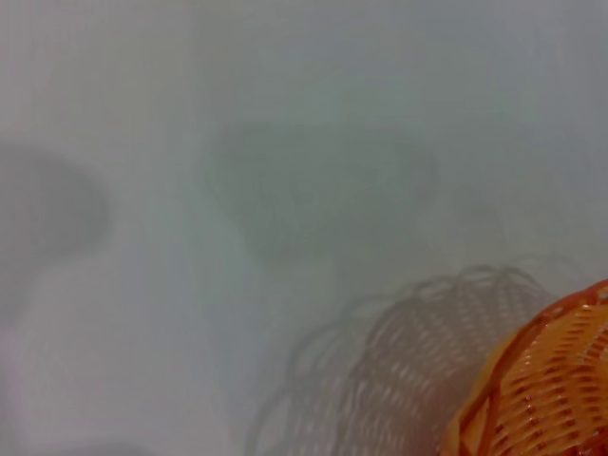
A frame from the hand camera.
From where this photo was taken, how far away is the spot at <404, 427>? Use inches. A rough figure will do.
9 in
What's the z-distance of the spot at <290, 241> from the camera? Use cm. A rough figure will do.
22 cm
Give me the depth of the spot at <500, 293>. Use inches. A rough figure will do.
11 in
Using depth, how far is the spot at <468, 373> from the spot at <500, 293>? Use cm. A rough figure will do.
5 cm
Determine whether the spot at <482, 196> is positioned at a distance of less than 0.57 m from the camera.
yes
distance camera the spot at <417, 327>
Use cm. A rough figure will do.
25 cm
